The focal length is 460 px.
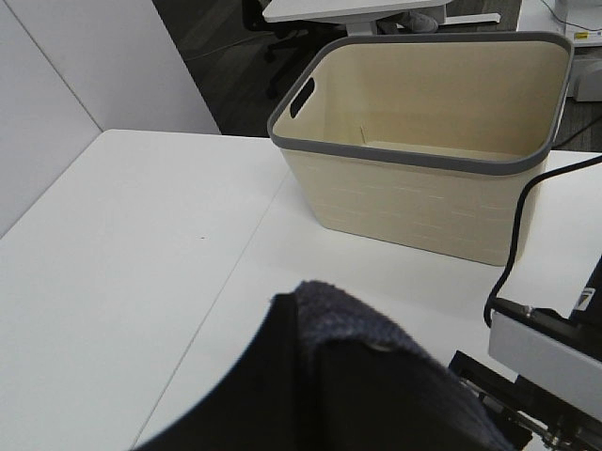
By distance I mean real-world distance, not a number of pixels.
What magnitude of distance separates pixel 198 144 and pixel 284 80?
5.798 ft

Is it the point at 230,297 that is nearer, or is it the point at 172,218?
the point at 230,297

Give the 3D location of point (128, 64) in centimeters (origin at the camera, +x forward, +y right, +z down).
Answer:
(128.2, -46.8, -38.6)

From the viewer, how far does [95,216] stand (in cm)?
96.9

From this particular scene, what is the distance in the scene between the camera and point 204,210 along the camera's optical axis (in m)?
0.88

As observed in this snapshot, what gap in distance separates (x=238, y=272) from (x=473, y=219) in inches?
14.91

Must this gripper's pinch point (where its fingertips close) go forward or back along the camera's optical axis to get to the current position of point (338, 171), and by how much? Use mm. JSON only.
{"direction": "forward", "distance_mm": 479}

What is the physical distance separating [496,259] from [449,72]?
0.27 metres

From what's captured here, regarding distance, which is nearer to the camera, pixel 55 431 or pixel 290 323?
pixel 290 323

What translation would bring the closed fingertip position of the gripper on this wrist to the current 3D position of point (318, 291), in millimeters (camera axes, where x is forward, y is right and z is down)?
(-4, 5, -10)

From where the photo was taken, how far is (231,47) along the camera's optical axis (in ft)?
10.47

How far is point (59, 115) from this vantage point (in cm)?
110.0

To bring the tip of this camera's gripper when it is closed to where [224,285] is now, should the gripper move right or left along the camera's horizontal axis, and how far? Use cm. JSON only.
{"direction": "left", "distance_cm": 12.1}

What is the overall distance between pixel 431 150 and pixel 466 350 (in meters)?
0.34

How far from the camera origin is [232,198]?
0.88 meters

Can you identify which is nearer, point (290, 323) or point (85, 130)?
point (290, 323)

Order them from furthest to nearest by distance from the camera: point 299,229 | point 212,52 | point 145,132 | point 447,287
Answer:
point 212,52 → point 145,132 → point 299,229 → point 447,287

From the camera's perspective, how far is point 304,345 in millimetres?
98

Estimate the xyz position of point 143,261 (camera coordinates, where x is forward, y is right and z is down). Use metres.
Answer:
(0.840, -0.281, 0.102)

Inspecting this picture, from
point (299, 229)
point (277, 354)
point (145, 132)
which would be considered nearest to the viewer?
point (277, 354)

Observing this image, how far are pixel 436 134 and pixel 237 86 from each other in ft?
7.38

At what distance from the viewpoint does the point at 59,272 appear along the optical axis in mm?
885

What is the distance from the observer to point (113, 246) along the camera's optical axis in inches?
35.08

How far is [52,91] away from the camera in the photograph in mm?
1076

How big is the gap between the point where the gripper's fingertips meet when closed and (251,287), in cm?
61.9

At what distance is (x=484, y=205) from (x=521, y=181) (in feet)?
0.20

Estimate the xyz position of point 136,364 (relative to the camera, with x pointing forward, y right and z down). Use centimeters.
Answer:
(69.9, -24.3, 23.8)
